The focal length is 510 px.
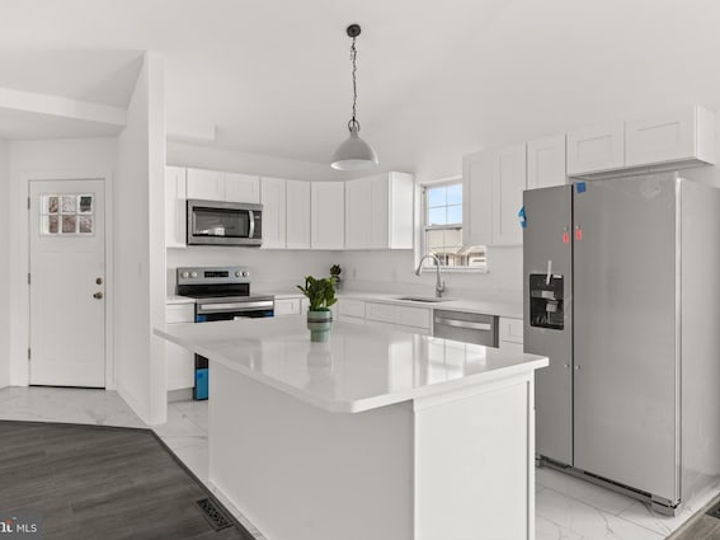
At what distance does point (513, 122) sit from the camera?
4178mm

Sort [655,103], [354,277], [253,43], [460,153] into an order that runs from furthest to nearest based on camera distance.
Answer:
[354,277] > [460,153] > [253,43] > [655,103]

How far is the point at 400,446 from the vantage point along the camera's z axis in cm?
162

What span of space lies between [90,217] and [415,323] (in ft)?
10.9

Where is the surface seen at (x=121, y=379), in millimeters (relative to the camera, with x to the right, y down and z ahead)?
(-2235, 1022, 4741)

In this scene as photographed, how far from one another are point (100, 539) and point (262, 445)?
83 cm

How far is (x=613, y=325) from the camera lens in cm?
274

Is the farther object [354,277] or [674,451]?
[354,277]

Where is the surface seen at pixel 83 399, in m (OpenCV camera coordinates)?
(-2.51, 1.17, 4.59)

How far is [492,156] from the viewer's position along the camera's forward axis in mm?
3975

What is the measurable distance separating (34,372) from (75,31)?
11.0 feet

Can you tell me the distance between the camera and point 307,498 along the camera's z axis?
2100 millimetres

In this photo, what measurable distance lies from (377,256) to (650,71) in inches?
126

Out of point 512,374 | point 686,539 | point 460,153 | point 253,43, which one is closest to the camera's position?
point 512,374

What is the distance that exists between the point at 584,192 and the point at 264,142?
3.58 m

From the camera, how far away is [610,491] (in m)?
2.78

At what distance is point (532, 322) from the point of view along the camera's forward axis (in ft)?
10.3

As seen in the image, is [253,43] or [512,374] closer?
[512,374]

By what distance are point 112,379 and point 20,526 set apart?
262 centimetres

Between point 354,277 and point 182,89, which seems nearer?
point 182,89

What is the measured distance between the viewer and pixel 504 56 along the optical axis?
4.08 metres

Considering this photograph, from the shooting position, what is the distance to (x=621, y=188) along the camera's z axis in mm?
2711

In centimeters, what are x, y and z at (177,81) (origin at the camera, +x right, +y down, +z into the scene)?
(-153, -157, 422)
